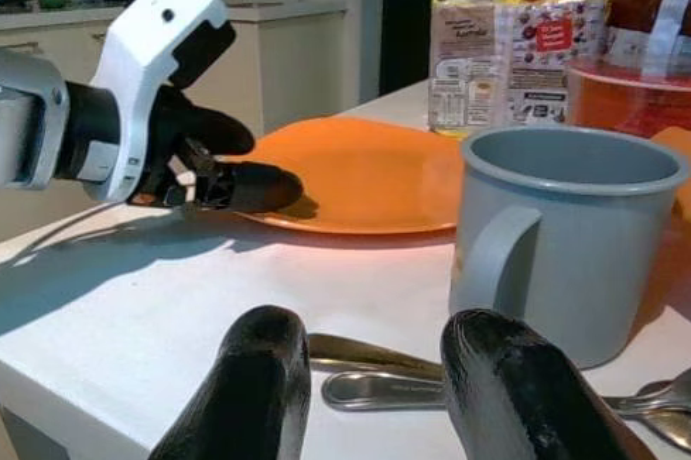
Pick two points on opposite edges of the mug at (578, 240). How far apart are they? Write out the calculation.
Actual size ≈ 7.3 cm
Edge pixels: (462, 196), (649, 267)
Apparent size = sqrt((649 - 462)^2 + (267 - 196)^2) = 200 px
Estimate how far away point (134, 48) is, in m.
0.260
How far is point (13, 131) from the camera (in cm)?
24.5
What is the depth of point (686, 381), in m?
0.197
